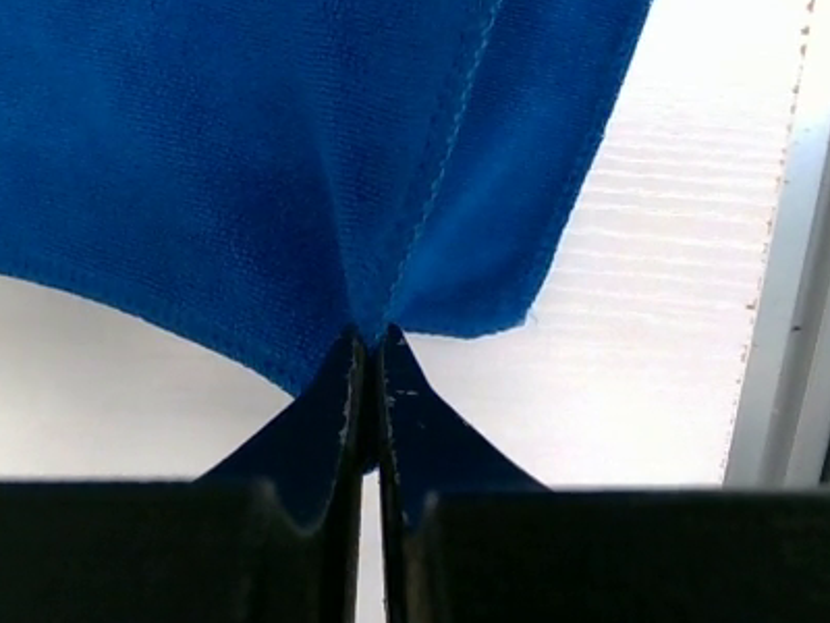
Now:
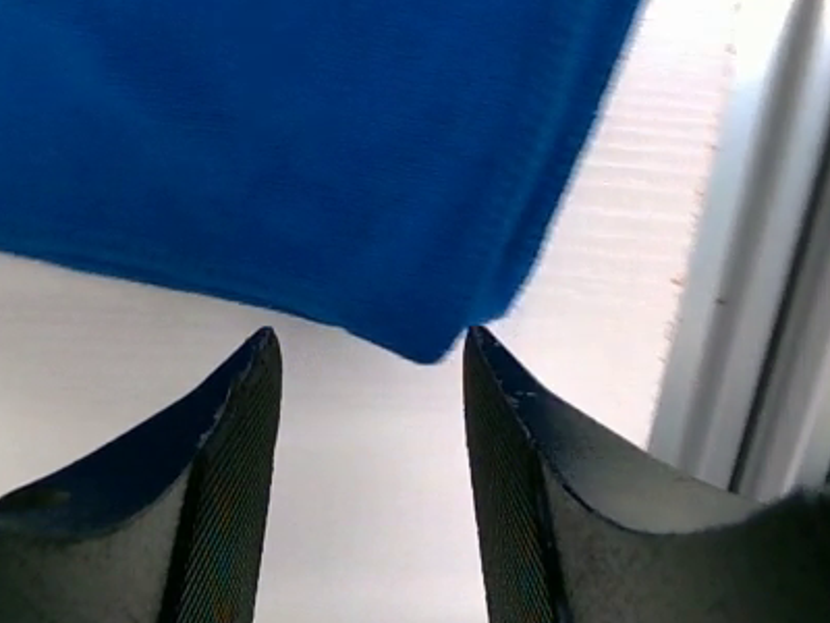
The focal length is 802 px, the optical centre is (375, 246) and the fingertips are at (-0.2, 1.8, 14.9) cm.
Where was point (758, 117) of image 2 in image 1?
[829, 152]
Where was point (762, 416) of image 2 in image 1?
out of view
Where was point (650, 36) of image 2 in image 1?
[714, 78]
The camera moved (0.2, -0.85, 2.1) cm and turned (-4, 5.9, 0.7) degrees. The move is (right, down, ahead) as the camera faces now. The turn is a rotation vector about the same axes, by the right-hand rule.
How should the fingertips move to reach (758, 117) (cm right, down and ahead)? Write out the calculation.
Match in image 1: (829, 152)
Lens distortion: small, but the shift is too small to rely on once the turn is undone
Estimated depth ≈ 19.6 cm
Right of the camera = (x - centre x) * depth / focal length = (758 - 375) * 19.6 / 802 = 9.4 cm
Down from the camera = (y - centre y) * depth / focal length = (117 - 246) * 19.6 / 802 = -3.2 cm
Offset = (right, down, depth) - fingertips = (9.4, -3.2, 19.6) - (-0.2, 1.8, 14.9) = (9.6, -5.0, 4.7) cm
Between the fingers? no
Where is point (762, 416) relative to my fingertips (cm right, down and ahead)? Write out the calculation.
Match in image 1: out of view, so can't triangulate
Estimated depth ≈ 23.2 cm
Right of the camera = (x - centre x) * depth / focal length = (762 - 375) * 23.2 / 802 = 11.2 cm
Down from the camera = (y - centre y) * depth / focal length = (416 - 246) * 23.2 / 802 = 4.9 cm
Offset = (right, down, depth) - fingertips = (11.2, 4.9, 23.2) - (-0.2, 1.8, 14.9) = (11.4, 3.1, 8.3) cm
Between the fingers? no
